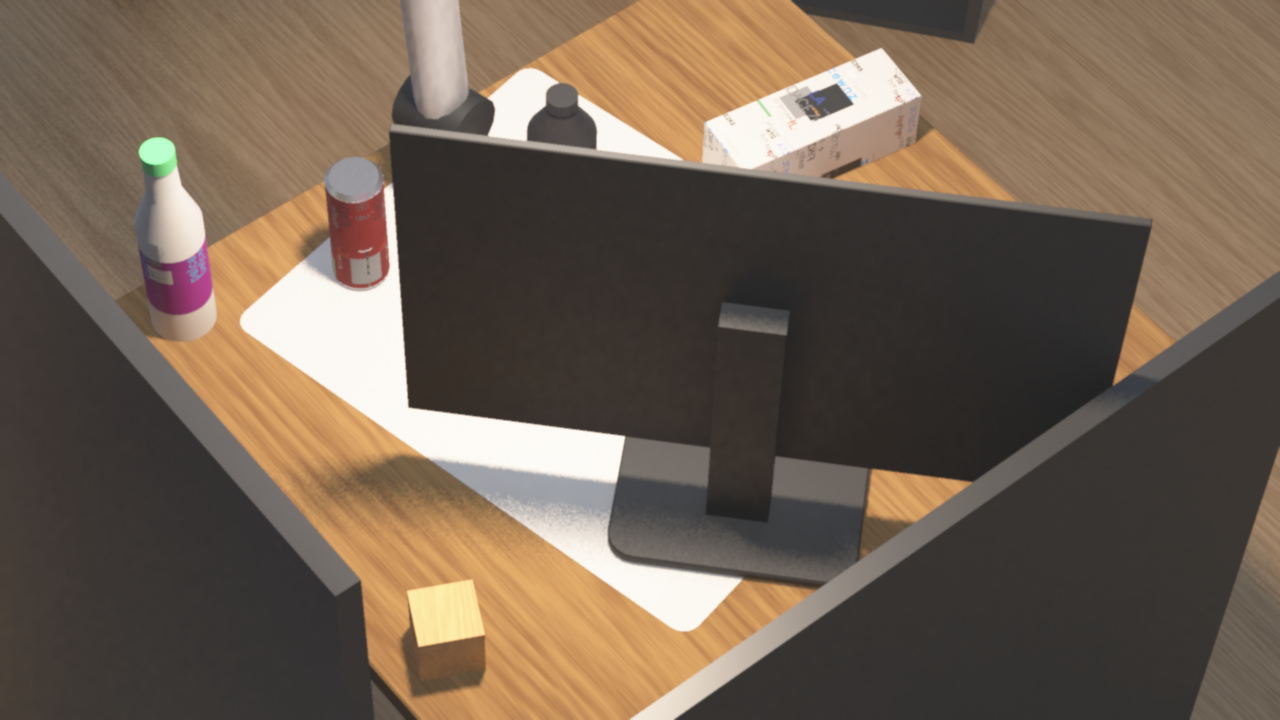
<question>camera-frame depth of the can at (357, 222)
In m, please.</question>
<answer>2.71m</answer>
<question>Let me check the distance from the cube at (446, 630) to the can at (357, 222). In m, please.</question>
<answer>0.41m</answer>
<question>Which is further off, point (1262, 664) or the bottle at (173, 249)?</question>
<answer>point (1262, 664)</answer>
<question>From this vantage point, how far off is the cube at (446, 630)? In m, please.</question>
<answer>2.51m</answer>
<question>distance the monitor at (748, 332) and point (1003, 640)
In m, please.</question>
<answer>0.39m</answer>
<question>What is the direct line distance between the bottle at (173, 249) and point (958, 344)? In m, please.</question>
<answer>0.70m</answer>
